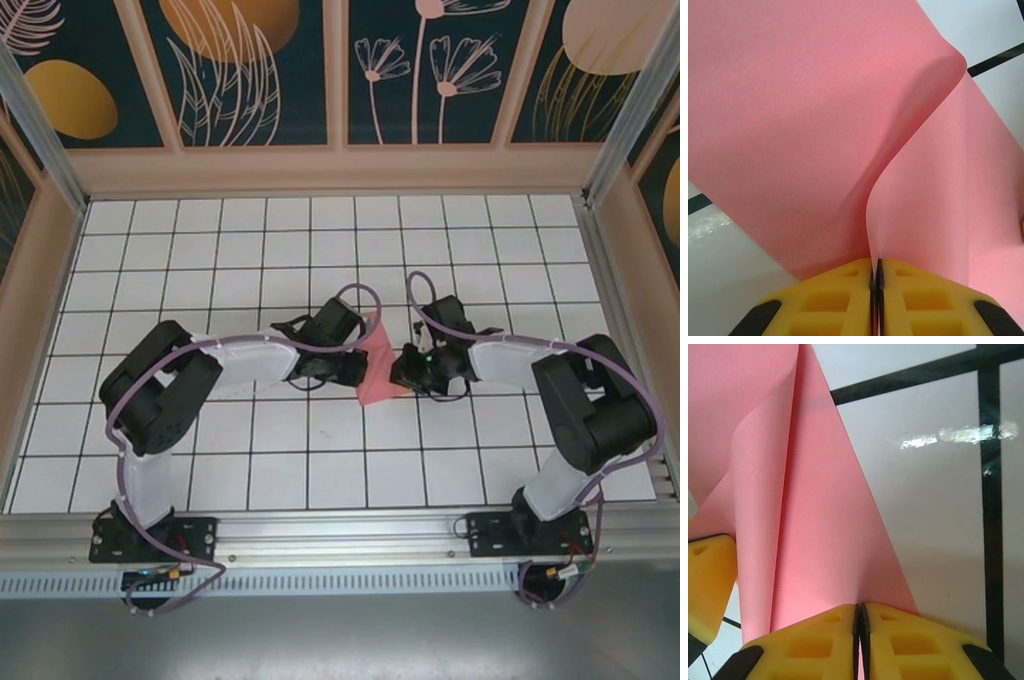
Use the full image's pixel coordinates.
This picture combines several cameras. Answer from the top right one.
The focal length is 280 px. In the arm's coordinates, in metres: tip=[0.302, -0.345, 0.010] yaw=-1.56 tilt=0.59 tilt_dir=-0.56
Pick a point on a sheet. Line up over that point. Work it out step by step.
Sheet: pixel (812, 118)
Spot straight below the gripper: (875, 268)
Gap right in the picture: about -0.021 m
Gap up in the picture: about 0.050 m
Picture right, in the arm's axes = (cos(yaw), sin(yaw)) = (cos(-1.56), sin(-1.56)) = (0.011, -1.000)
Picture up, in the arm's axes = (-sin(yaw), cos(yaw)) = (1.000, 0.011)
Move = gap right * picture right + gap up * picture up = -0.021 * (0.011, -1.000) + 0.050 * (1.000, 0.011) = (0.050, 0.022) m
New position = tip + move = (0.302, -0.345) + (0.050, 0.022) = (0.352, -0.323) m
Length of the move = sqrt(0.050^2 + 0.022^2) = 0.055 m
Lined up before the move (within 0.02 m)? 0.055 >= 0.02, so no
